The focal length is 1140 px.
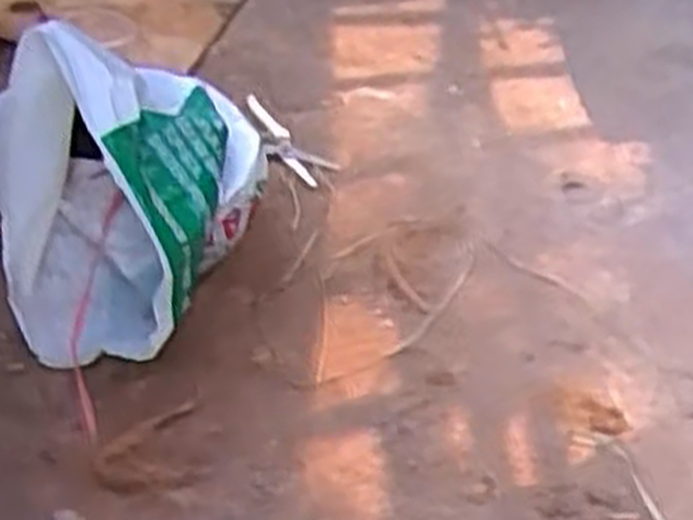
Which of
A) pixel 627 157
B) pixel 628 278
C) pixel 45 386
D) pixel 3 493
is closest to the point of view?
pixel 3 493

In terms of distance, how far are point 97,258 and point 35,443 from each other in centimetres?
18.4

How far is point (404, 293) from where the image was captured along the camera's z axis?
1160 mm

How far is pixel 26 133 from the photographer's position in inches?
41.60

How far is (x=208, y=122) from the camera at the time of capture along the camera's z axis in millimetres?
1016

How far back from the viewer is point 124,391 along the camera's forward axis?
1.04 m

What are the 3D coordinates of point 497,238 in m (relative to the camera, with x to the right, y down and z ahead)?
(0.166, -0.023, 1.251)

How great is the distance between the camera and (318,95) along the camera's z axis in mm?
1439

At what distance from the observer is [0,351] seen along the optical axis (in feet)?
3.42

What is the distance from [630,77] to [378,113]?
1.192 ft

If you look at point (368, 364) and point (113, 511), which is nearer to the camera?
point (113, 511)

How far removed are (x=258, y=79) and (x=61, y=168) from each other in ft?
1.51

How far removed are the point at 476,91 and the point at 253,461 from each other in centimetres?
67.9

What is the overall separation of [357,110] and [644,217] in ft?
1.21

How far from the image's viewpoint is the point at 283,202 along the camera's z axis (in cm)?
124.6

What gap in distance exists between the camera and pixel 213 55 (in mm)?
1501

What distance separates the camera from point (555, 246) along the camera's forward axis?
126.2 cm

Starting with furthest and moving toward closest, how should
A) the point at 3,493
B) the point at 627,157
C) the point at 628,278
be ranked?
the point at 627,157, the point at 628,278, the point at 3,493

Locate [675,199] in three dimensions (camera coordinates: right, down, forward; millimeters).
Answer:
(387, -70, 1342)

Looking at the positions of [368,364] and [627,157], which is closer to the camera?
[368,364]

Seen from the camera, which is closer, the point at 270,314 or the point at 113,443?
the point at 113,443

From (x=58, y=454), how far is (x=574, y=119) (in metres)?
0.80

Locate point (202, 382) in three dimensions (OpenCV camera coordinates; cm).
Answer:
(-13.3, 11.3, 104.6)
